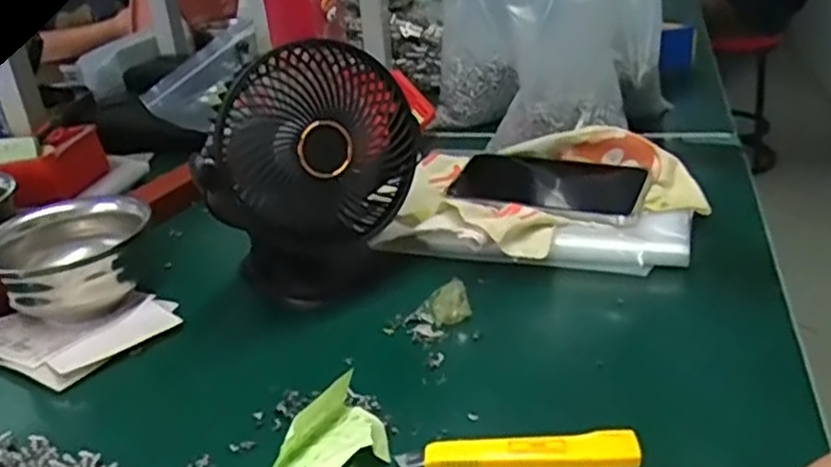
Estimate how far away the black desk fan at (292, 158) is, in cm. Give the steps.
Opposite edges: (306, 39), (306, 308)
Actual span ≈ 19.7 cm
Span in the image = 308 - 39 = 269 px
Focal length ≈ 730 px
Distance from the camera = focal length * actual span / span in the image = 730 * 19.7 / 269 = 53.5 cm
